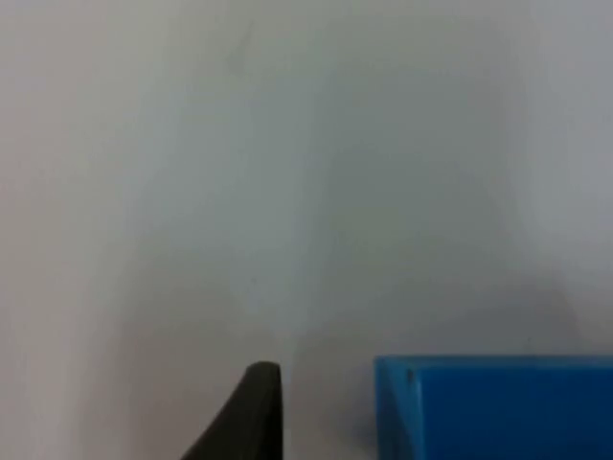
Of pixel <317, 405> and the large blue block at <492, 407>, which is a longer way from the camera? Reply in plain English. From the camera's viewpoint, the farther of pixel <317, 405> and the large blue block at <492, 407> is pixel <317, 405>.
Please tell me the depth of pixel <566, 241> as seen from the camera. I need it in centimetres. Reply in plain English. In this image, the depth of pixel <566, 241> is roughly 15.0 centimetres.
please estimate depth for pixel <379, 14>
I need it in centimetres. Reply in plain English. Seen from the camera, pixel <379, 14> lies at a depth of 16.8 centimetres.
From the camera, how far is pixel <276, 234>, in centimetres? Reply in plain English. Relative to the camera, pixel <276, 234> sits at a depth of 15.5 centimetres.
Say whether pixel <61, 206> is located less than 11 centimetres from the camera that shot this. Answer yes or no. No
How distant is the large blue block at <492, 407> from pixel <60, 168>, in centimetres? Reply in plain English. Straight-line distance, pixel <60, 168> to the large blue block at <492, 407>: 12.7 centimetres.
